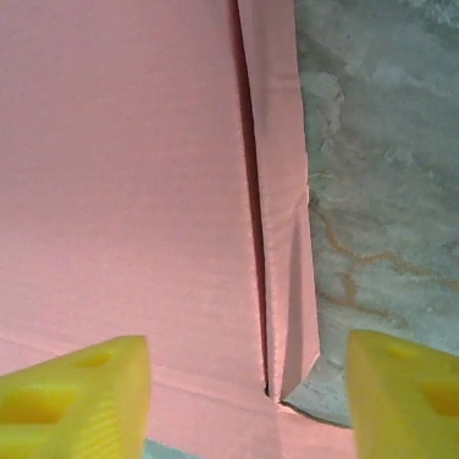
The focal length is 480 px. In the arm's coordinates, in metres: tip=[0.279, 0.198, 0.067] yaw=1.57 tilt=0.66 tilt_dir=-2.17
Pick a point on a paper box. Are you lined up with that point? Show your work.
Paper box: pixel (90, 98)
Where the gripper would land if lowered vertically: (346, 282)
Gap right in the image ≈ -0.065 m
Gap up in the image ≈ 0.055 m
Image right, in the arm's axes = (cos(yaw), sin(yaw)) = (cos(1.57), sin(1.57)) = (0.001, 1.000)
Image up, in the arm's axes = (-sin(yaw), cos(yaw)) = (-1.000, 0.001)
Move = gap right × image right + gap up × image up = -0.065 × (0.001, 1.000) + 0.055 × (-1.000, 0.001) = (-0.055, -0.065) m
New position = tip + move = (0.279, 0.198) + (-0.055, -0.065) = (0.224, 0.133) m
Length of the move = √((-0.055)² + (-0.065)²) = 0.085 m
Lined up (within 0.02 m)? 0.085 ≥ 0.02, so no
